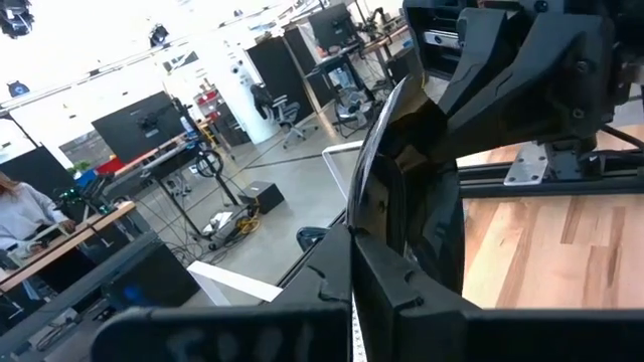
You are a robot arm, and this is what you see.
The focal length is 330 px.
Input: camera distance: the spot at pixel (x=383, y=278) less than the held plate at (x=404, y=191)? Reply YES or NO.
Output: YES.
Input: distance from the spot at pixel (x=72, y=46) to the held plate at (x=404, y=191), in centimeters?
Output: 501 cm.
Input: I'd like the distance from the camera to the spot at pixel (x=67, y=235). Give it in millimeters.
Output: 2445 mm.
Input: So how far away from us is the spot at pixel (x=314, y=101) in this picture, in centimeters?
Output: 509 cm.
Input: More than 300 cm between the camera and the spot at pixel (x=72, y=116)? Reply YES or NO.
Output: YES.
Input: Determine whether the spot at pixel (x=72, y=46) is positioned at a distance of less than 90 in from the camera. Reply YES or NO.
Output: NO.
